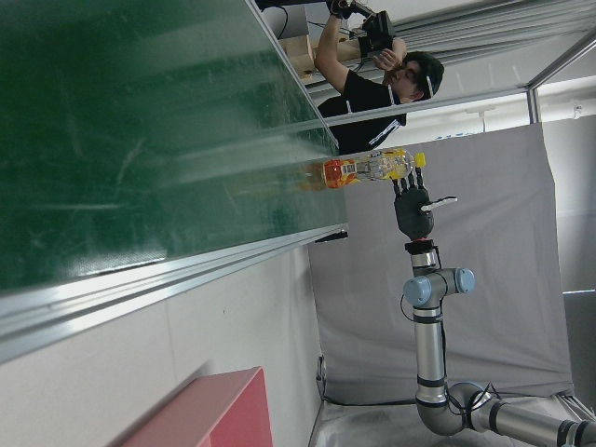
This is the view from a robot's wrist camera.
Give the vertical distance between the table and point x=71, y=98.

0 cm

